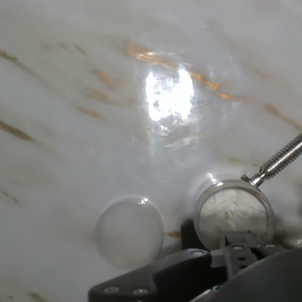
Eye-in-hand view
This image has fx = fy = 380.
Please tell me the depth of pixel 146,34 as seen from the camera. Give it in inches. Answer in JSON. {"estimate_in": 14.8}
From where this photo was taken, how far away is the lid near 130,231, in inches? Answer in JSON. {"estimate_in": 14.9}
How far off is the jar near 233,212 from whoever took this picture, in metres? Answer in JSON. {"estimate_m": 0.318}
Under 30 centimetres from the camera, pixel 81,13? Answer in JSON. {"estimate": false}
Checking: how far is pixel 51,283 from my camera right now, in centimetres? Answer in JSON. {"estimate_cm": 38.5}
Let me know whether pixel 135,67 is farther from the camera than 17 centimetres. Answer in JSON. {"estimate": true}
